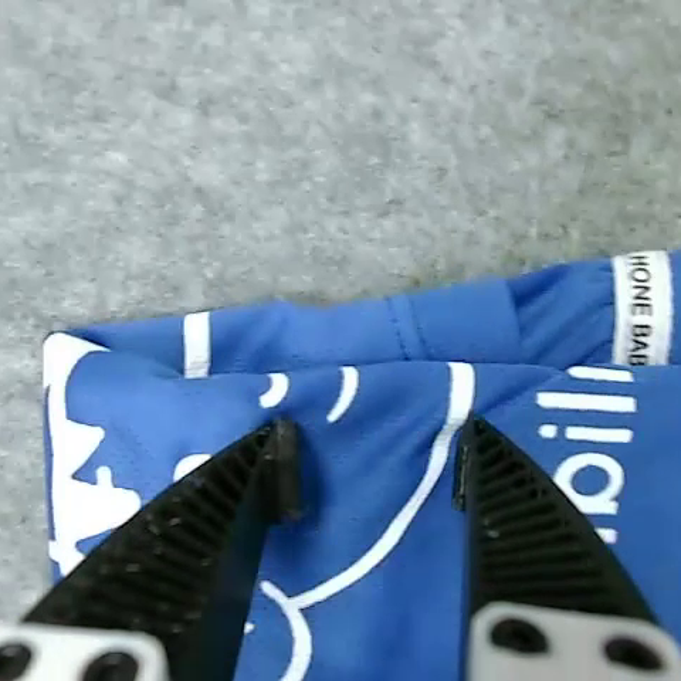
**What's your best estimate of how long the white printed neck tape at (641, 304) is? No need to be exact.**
1 inch

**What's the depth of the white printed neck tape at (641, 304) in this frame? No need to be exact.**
5 inches

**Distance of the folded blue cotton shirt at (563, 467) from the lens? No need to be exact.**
5 inches

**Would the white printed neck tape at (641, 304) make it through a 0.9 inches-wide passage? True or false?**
true

